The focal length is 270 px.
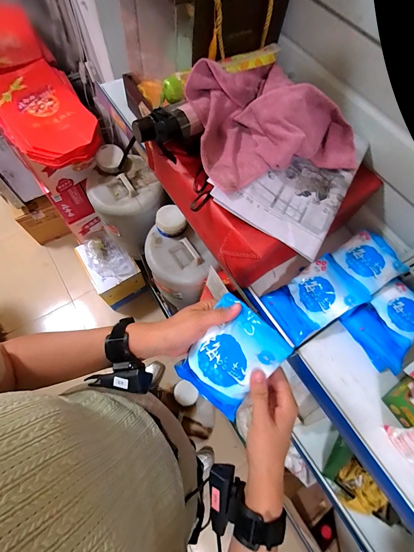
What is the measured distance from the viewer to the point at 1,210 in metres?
1.723

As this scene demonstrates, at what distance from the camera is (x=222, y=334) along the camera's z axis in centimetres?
35.4

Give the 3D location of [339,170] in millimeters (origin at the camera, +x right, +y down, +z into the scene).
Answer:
(234, -187, 475)

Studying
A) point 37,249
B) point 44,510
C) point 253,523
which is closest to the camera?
point 44,510

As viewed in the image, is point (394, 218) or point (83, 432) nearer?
point (83, 432)

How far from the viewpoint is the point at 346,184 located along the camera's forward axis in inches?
18.56

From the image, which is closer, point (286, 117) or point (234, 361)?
point (234, 361)

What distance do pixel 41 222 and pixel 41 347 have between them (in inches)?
54.59

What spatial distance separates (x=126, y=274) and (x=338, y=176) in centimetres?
110.0

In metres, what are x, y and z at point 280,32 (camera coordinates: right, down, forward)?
(0.150, -0.496, 0.545)

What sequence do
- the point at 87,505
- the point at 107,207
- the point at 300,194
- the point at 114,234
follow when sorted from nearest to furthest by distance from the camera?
the point at 87,505 → the point at 300,194 → the point at 107,207 → the point at 114,234

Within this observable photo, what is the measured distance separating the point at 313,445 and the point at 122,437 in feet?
2.119

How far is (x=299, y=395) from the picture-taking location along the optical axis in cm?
81.6

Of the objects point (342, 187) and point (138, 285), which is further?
point (138, 285)

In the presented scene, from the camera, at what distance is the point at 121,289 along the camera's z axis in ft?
4.480

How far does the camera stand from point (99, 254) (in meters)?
1.310

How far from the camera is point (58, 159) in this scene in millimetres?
827

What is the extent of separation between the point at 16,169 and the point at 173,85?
1.120 metres

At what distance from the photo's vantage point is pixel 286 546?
1.190m

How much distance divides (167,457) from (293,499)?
32.92 inches

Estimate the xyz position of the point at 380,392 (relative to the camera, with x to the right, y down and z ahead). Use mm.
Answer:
(312, 210, 482)

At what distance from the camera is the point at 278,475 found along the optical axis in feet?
0.987

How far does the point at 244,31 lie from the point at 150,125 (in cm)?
25.9
